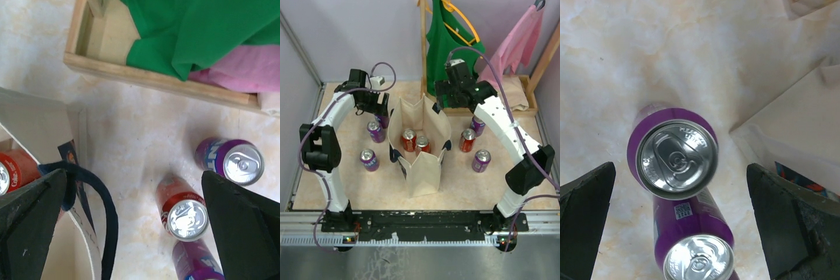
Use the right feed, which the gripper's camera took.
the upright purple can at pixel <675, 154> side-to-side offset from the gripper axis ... left: 0.003 meters
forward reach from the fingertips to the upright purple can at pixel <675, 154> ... 0.006 meters
